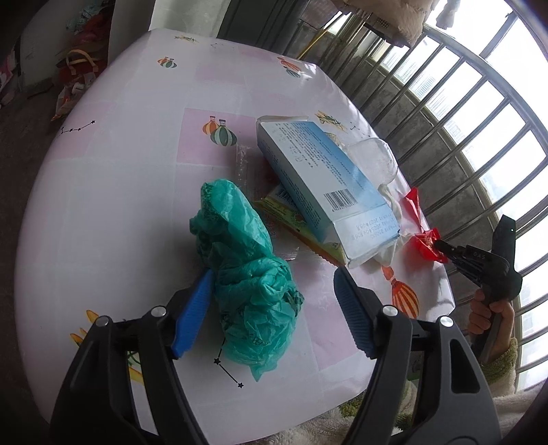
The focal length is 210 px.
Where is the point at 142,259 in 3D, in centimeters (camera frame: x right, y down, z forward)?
(-9.4, 3.0, 12.8)

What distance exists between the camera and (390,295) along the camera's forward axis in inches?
8.39

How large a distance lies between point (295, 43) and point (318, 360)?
179.5 centimetres

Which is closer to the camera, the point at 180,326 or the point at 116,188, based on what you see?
the point at 180,326

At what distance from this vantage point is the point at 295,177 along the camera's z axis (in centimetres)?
16.5

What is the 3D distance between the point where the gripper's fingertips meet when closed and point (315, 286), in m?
0.065

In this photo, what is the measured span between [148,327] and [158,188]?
130mm

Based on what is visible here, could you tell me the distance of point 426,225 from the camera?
34.0 centimetres

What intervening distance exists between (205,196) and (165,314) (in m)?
0.066

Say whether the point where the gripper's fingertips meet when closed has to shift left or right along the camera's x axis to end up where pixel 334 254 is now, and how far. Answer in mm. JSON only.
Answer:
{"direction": "right", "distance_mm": 49}

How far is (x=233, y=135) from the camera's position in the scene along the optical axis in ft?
0.755

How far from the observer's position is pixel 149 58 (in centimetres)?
24.9

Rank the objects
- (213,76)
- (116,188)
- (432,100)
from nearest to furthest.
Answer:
1. (116,188)
2. (213,76)
3. (432,100)

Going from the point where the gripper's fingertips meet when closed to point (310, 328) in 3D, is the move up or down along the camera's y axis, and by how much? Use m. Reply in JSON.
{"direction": "down", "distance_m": 0.056}

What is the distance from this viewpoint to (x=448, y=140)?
710 mm

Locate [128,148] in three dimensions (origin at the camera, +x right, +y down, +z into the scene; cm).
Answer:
(-14.3, -6.8, 16.1)

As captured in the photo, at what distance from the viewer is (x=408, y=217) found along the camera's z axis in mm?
314

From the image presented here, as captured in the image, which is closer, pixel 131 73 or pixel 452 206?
pixel 131 73

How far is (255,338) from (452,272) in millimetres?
973

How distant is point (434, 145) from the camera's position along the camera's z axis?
787 millimetres

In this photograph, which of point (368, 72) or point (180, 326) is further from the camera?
point (368, 72)

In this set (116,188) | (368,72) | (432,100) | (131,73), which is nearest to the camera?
(116,188)

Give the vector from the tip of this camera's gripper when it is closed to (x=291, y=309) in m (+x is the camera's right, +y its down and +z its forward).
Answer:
(0.009, 0.015, -0.023)

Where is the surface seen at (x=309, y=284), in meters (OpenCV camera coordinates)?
(0.030, 0.058, 0.177)

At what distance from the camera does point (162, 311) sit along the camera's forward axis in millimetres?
70

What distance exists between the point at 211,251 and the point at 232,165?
11.2 cm

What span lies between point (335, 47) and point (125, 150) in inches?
71.78
